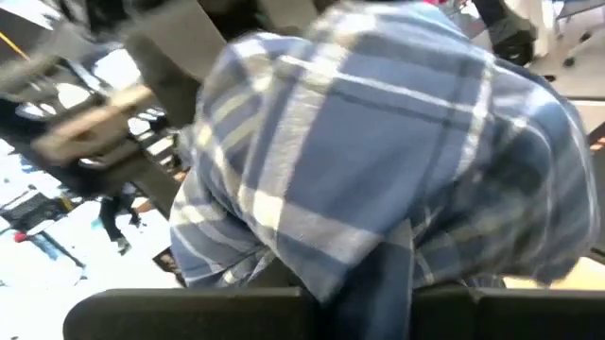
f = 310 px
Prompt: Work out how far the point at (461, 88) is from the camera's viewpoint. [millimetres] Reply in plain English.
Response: The estimated depth of the point at (461, 88) from the camera is 63 mm.

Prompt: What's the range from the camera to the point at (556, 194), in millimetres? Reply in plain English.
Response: Measured from the camera, the point at (556, 194) is 68 mm away.

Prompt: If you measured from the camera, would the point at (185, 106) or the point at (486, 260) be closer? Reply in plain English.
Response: Comparing how far the point at (185, 106) and the point at (486, 260) are from the camera, the nearer is the point at (486, 260).

